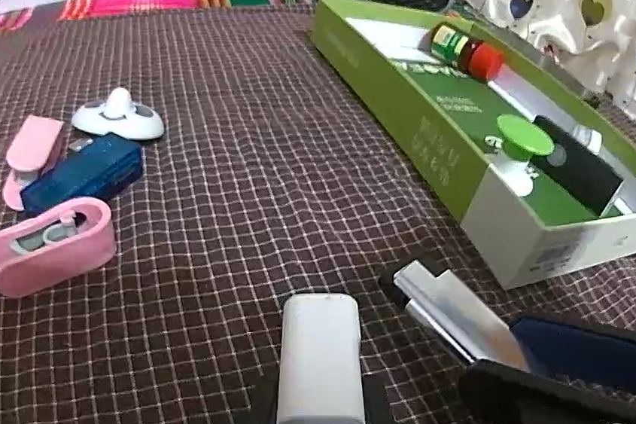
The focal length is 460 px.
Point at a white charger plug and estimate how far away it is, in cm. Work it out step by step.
Location: (321, 369)
Opposite edges: (277, 408), (364, 408)
Apparent span = 364 − 277 = 87 px
Physical span ≈ 1.9 cm
Depth = focal length × physical span ÷ apparent span = 460 × 1.9 ÷ 87 = 10.0 cm
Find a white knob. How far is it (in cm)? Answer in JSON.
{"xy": [119, 118], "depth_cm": 18.3}
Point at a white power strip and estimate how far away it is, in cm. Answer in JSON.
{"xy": [16, 0], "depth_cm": 32.5}
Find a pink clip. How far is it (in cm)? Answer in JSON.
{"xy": [53, 248], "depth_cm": 13.5}
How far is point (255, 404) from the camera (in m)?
0.101
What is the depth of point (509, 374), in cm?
11.1
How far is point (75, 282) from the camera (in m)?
0.146
